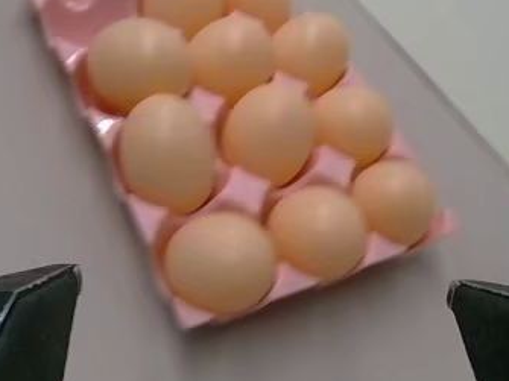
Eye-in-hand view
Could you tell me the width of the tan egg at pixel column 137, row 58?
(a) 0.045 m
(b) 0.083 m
a
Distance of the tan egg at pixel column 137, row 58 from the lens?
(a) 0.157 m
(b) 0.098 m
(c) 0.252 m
c
